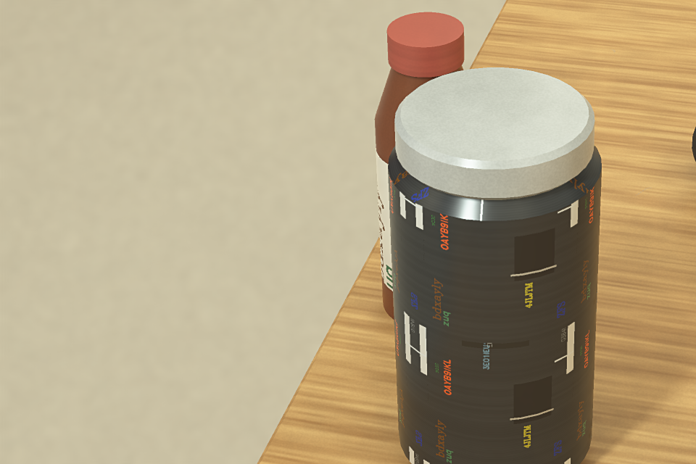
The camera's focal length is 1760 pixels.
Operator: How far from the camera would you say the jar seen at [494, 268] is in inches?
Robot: 23.1 in
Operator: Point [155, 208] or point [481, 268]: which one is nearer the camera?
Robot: Point [481, 268]
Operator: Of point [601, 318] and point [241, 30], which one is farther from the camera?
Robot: Point [241, 30]
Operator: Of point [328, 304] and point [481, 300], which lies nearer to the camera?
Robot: Point [481, 300]
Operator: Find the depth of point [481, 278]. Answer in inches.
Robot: 23.2 in
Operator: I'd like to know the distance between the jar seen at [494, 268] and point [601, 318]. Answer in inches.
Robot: 6.5 in
